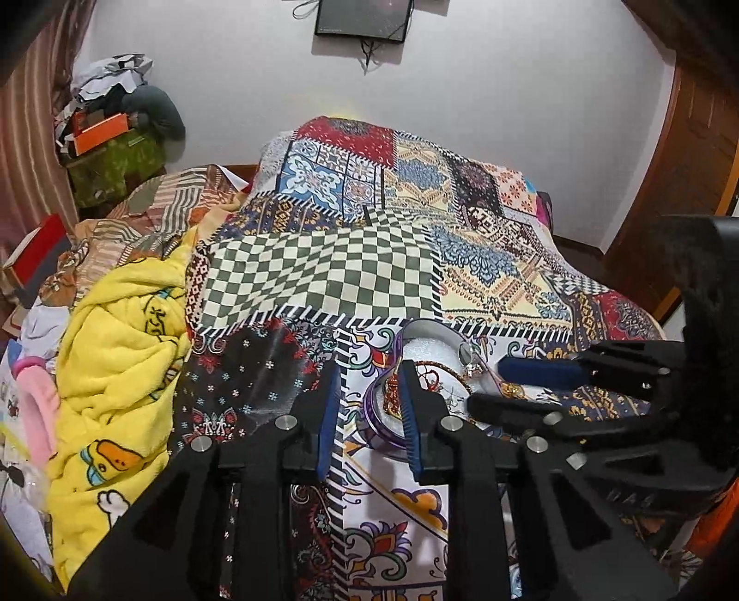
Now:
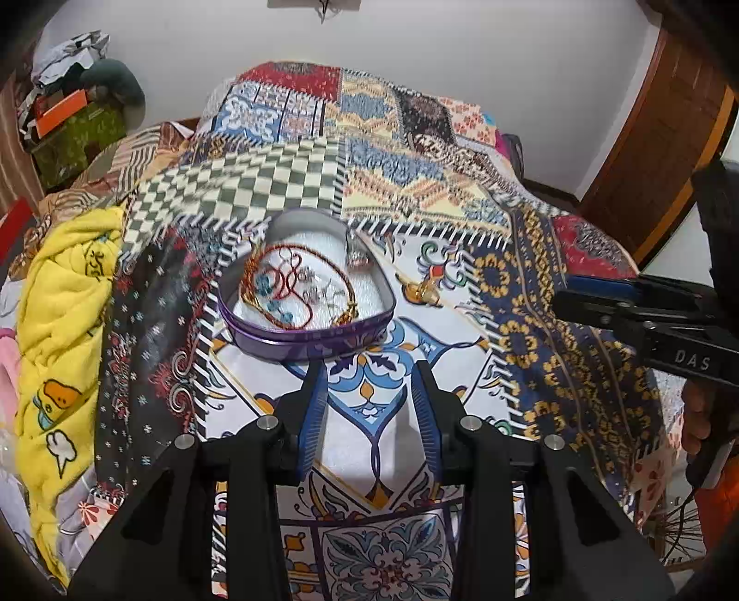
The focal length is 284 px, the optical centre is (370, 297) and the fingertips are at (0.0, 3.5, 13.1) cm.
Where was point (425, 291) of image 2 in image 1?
[514, 388]
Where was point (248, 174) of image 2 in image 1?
[351, 266]
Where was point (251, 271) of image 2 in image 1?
[396, 387]
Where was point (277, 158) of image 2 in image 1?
[374, 248]
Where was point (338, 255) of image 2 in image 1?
[452, 362]
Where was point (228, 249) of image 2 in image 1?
[344, 349]
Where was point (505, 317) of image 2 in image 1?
[569, 403]
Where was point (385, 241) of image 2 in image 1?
[480, 342]
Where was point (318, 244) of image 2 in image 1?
[437, 354]
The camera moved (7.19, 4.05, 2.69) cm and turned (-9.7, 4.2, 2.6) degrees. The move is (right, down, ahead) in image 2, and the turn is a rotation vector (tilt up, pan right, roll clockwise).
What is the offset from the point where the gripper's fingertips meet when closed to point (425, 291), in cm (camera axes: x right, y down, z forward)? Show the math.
Match in image 1: (514, 388)
Lens distortion: too large to triangulate
Depth ≈ 21.4 cm
Right of the camera = (x - centre x) · depth / focal length = (425 - 370) · 21.4 / 284 = 4.1 cm
Down from the camera = (y - centre y) · depth / focal length = (291 - 297) · 21.4 / 284 = -0.5 cm
Offset = (right, down, depth) - fingertips = (4.1, -0.5, 21.4) - (0.0, 3.5, 13.1) = (4.1, -4.0, 8.3) cm
Between the fingers? no
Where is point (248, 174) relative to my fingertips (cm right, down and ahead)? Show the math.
Match in image 1: (351, 266)
Lens distortion: too large to triangulate
Depth ≈ 22.0 cm
Right of the camera ≈ -10.9 cm
Down from the camera ≈ -11.0 cm
Offset = (right, down, depth) - fingertips = (-10.9, -11.0, 22.0) - (0.0, 3.5, 13.1) = (-10.9, -14.5, 8.9) cm
Between the fingers? no
